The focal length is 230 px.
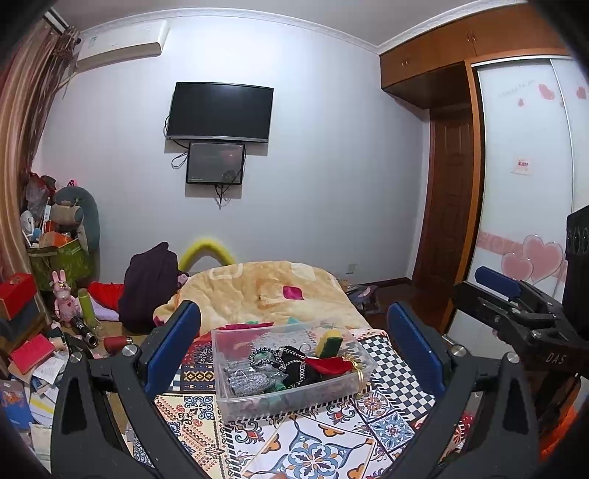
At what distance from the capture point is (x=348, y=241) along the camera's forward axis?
2007 mm

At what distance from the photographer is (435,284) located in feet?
6.57

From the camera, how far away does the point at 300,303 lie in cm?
82.8

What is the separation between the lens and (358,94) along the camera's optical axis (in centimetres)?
169.9

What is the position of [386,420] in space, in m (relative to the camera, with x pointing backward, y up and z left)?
(-0.259, -0.302, -0.151)

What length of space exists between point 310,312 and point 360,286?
3.513 ft

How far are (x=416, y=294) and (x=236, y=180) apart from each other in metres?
2.10

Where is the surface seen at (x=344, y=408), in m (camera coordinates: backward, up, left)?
(-0.294, -0.285, -0.083)

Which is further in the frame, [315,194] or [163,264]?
[315,194]

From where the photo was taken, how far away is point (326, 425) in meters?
0.26

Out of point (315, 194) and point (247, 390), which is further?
point (315, 194)

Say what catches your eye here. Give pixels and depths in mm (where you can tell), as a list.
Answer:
- bright patterned cloth [313, 450]
- clear plastic box [291, 398]
- yellow blanket [265, 291]: 887 mm

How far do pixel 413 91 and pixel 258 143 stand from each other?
1.58 metres

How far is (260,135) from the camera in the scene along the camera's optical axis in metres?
1.47

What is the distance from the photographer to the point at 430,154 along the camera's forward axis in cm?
203.3

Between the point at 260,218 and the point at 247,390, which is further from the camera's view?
the point at 260,218

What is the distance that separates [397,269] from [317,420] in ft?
7.71

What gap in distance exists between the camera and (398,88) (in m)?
1.64
